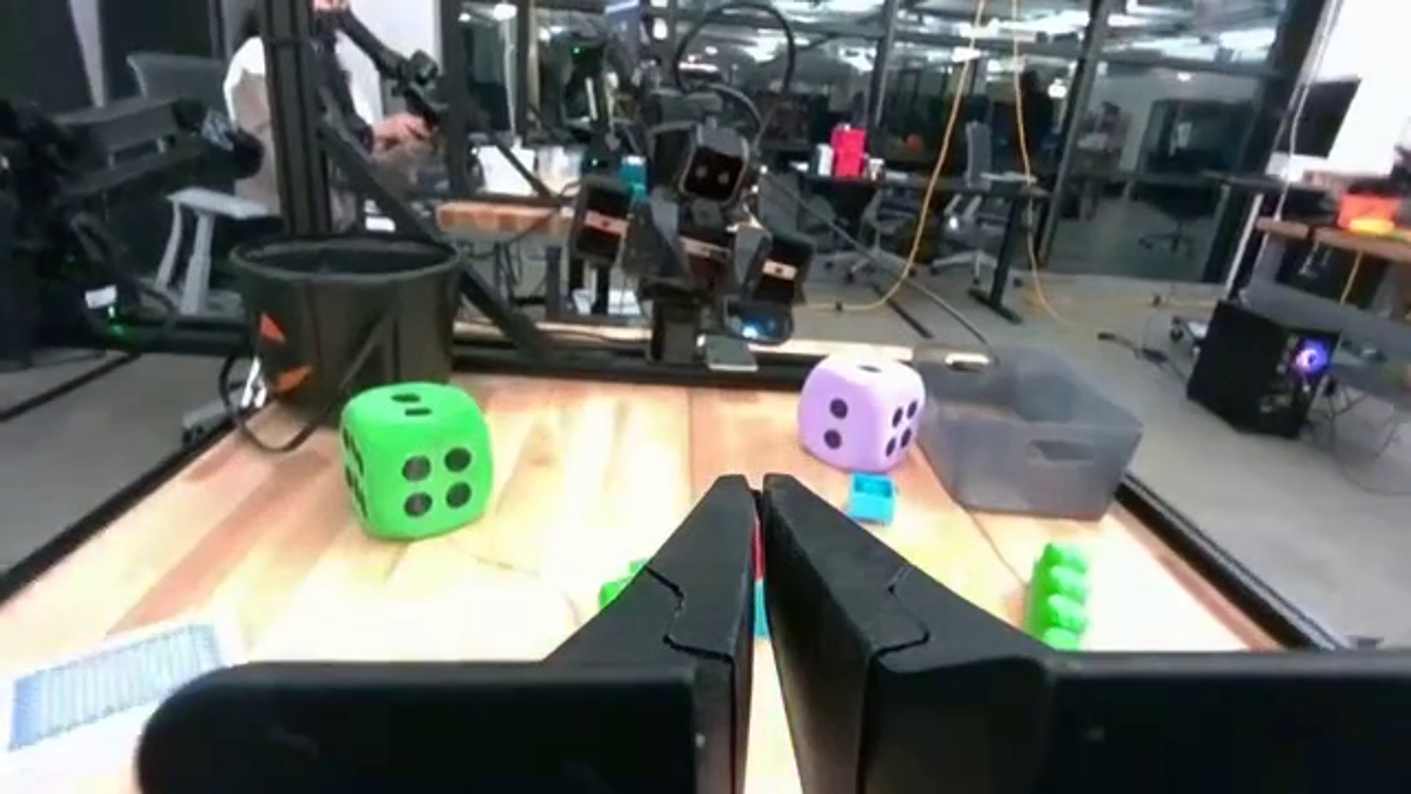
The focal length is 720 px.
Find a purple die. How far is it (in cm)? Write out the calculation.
Position in the image: (865, 393)
Edge pixels: (799, 409), (917, 419)
Size in pixels = sqrt((917 - 799)**2 + (419 - 409)**2) = 118 px
Real size ~ 9.9 cm
Depth = focal length * real size / size in pixels = 720 * 9.9 / 118 = 60.4 cm
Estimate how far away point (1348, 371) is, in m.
2.874
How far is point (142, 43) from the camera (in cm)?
270.9
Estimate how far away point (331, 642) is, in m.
0.377
